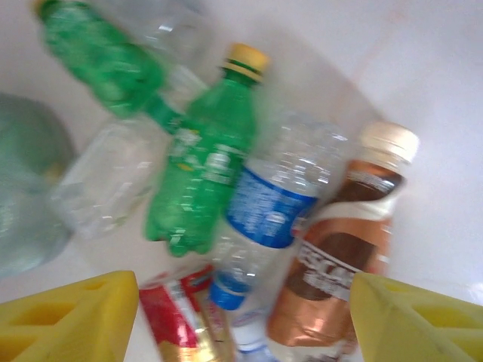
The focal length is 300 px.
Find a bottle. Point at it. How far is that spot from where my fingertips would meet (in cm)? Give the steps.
Where the fingertips would meet: pixel (244, 287), depth ≈ 9.4 cm
Bottle: pixel (344, 239), depth ≈ 17.5 cm
Forward = object depth - fingertip depth = 17.5 - 9.4 = 8.1 cm
Right of the fingertips ≈ 6.0 cm
Down from the fingertips ≈ 0.1 cm
Distance = √(forward² + right² + down²) = √(8.1² + 6.0² + 0.1²) = 10.1 cm
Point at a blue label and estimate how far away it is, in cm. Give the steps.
Position in the image: (264, 210)
Edges: (233, 197), (293, 223)
Size in the image = √((293 - 233)² + (223 - 197)²) = 65 px
Physical size ≈ 4.3 cm
Depth = focal length · physical size / size in the image = 300 · 4.3 / 65 = 19.8 cm
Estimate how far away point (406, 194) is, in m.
0.20
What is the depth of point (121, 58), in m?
0.24
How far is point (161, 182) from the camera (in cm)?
22.5
